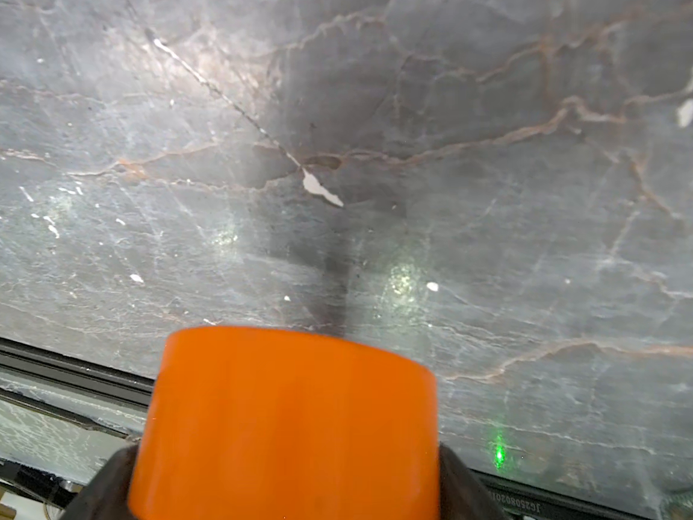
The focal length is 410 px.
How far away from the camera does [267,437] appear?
65 millimetres

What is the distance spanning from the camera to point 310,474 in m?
0.064

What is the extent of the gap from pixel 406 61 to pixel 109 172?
0.102 meters

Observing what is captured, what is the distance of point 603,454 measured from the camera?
0.233m

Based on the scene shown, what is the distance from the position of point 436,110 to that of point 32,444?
2.032 feet

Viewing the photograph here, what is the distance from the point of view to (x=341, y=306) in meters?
0.168

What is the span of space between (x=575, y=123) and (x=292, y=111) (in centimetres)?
6.7

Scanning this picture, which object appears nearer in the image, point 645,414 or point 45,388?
point 645,414

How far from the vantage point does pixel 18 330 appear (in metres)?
0.233

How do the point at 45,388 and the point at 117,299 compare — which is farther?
the point at 45,388

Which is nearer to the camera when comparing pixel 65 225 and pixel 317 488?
pixel 317 488

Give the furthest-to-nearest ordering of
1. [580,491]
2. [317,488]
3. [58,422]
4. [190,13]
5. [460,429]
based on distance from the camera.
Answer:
1. [58,422]
2. [580,491]
3. [460,429]
4. [190,13]
5. [317,488]

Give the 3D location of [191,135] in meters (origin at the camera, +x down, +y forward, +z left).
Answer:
(-0.035, 0.114, 0.047)

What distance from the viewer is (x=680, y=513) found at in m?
0.248

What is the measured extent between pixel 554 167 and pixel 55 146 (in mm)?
151

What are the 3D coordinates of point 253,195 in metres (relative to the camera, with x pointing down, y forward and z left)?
(-0.020, 0.128, 0.031)

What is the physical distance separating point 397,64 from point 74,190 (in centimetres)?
12.0

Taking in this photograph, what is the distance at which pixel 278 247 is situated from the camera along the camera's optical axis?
0.478ft

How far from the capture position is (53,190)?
0.447ft

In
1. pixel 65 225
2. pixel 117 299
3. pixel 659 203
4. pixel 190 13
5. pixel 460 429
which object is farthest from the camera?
pixel 460 429

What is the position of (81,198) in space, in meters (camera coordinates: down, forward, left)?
(-0.022, 0.138, 0.100)

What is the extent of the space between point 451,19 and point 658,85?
45 mm

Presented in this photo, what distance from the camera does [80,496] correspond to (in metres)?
0.071
